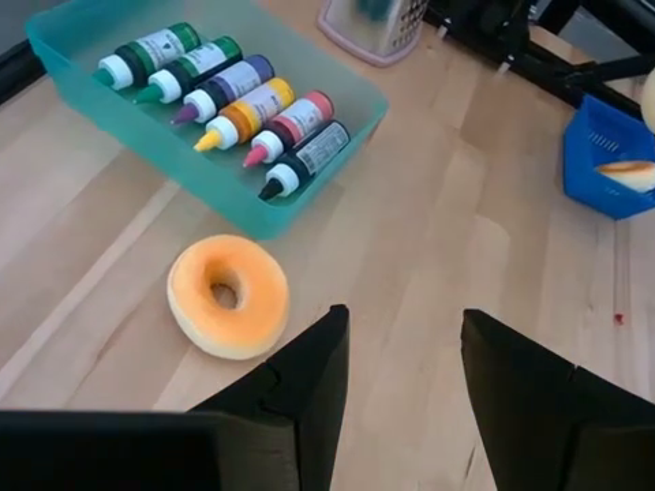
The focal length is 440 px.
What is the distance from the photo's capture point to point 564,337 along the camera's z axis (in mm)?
434

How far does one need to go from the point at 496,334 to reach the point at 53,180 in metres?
0.389

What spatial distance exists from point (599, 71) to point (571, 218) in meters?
0.255

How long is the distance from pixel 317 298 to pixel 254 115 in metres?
0.183

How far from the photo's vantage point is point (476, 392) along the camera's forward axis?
9.1cm

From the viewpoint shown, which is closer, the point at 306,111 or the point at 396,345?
the point at 396,345

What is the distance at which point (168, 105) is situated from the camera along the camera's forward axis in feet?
1.422

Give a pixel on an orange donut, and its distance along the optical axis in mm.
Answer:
(228, 295), 348 mm

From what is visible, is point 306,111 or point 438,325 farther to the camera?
point 306,111

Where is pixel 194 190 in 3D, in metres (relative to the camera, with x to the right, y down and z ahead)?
(-0.114, -0.048, 0.393)

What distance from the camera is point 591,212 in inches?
21.54

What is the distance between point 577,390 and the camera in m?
0.062

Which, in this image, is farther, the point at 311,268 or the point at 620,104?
the point at 620,104

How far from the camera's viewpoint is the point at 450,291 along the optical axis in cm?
42.4

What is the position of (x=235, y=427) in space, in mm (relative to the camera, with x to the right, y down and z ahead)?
(-8, 15, 38)

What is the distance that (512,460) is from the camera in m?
0.075

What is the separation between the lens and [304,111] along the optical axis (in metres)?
0.440

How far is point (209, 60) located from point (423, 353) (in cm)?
34.5
